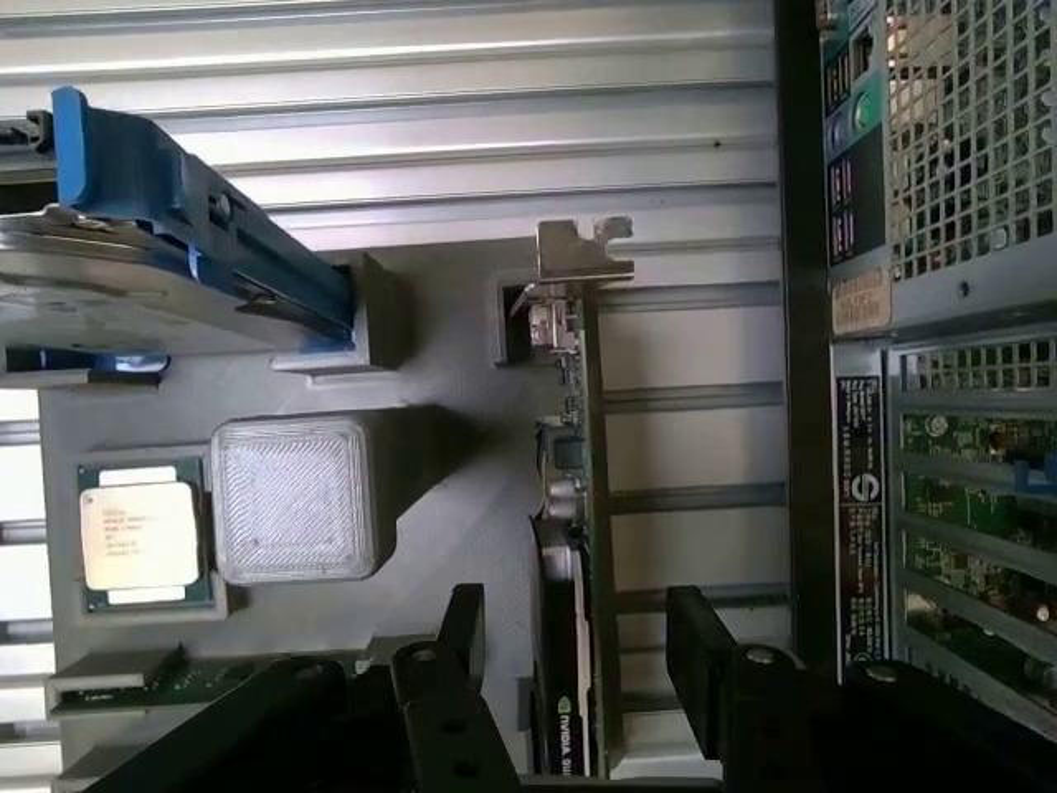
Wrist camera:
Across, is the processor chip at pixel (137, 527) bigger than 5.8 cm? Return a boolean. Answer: false
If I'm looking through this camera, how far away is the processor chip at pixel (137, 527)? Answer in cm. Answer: 23.3 cm
